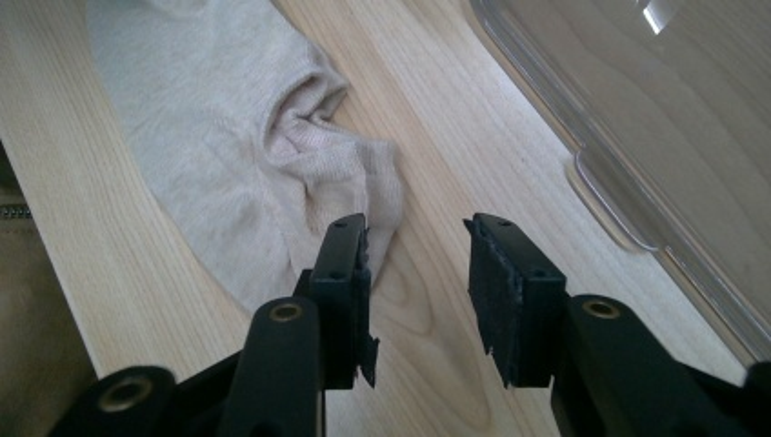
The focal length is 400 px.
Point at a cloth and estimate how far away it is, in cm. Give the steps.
Location: (226, 88)
Edge pixels: (154, 191), (332, 68)
Span in the image = √((332 - 154)² + (191 - 68)²) = 216 px
True span ≈ 8.9 cm
Distance from the camera = focal length · true span / span in the image = 400 · 8.9 / 216 = 16.5 cm
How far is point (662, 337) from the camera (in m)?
0.133
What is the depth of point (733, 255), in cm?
13.4
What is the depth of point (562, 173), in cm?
14.5
